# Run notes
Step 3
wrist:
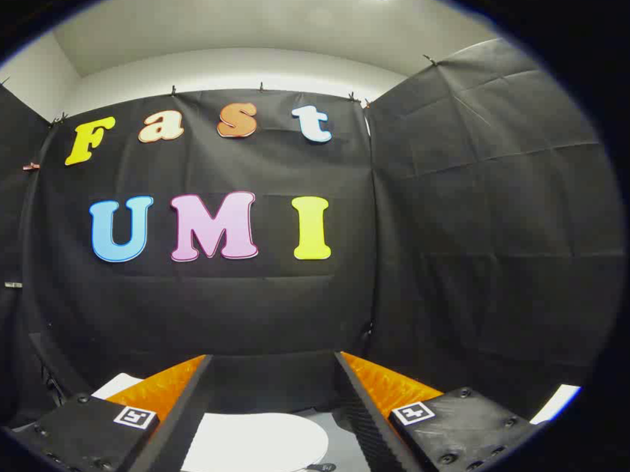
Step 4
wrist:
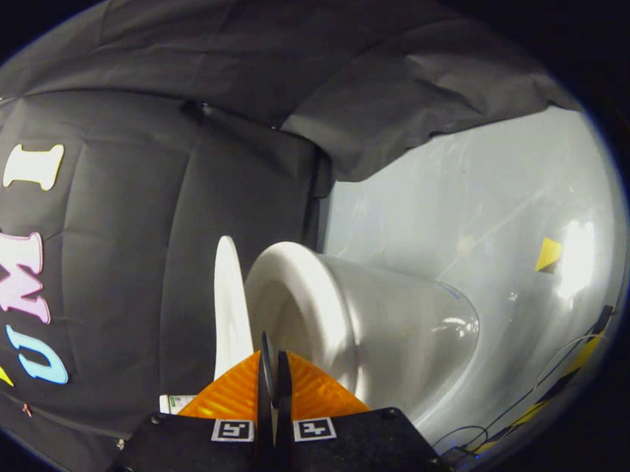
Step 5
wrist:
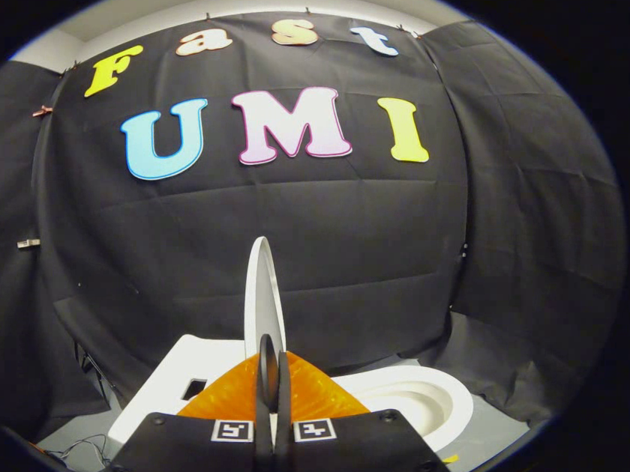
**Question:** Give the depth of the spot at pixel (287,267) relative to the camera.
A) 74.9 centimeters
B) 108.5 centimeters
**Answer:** A

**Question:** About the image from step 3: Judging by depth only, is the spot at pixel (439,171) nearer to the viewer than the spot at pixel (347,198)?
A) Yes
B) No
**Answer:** A

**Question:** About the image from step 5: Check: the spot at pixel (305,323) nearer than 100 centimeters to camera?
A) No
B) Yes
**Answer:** B

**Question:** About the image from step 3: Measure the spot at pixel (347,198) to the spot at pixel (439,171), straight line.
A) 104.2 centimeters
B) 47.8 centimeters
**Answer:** B

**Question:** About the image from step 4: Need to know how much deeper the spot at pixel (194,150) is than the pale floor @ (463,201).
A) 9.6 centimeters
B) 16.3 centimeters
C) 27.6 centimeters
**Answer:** B

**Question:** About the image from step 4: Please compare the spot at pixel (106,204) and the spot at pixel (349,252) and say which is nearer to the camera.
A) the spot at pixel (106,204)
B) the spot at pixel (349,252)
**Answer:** A

